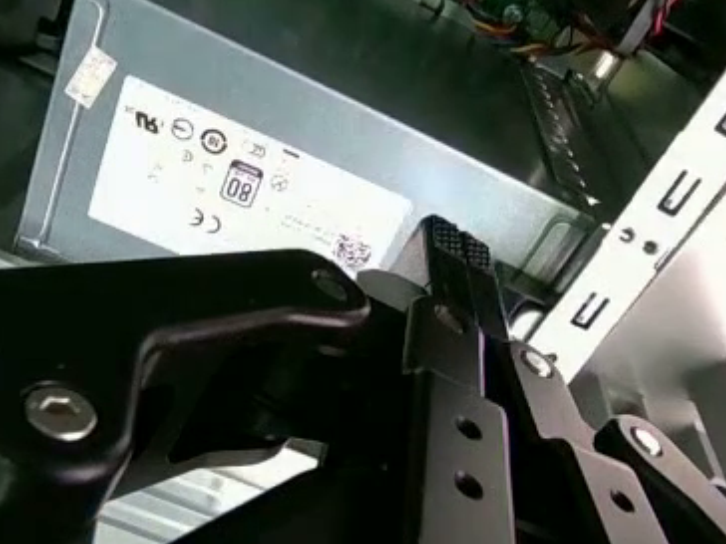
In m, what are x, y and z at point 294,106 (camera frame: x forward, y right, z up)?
(0.200, -0.017, 0.041)

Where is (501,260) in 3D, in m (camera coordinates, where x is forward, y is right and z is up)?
(0.215, 0.038, 0.003)

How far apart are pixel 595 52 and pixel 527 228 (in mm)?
126

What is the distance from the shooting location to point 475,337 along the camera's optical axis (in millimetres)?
122

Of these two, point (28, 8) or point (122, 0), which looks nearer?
point (122, 0)

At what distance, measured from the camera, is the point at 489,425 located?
95mm

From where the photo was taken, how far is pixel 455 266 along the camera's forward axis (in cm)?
14.7

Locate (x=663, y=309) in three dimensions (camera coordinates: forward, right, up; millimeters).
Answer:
(394, 153, -19)

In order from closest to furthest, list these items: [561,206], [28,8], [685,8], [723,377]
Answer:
[685,8] → [561,206] → [28,8] → [723,377]

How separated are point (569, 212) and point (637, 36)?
0.153 feet

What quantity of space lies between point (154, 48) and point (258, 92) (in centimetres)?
2.6

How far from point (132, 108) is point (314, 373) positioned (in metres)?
0.120

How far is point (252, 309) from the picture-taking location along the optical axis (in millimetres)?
101

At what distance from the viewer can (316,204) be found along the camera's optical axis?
0.212 m

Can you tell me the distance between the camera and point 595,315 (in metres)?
0.205

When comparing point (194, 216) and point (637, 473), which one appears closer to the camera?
point (637, 473)

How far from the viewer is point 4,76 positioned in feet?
1.129

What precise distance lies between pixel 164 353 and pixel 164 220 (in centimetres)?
13.4

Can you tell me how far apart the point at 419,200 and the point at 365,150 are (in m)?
0.019

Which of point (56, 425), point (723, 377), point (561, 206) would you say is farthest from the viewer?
point (723, 377)

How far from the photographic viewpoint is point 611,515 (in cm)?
8.7

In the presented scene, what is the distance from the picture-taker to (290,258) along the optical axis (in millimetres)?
115
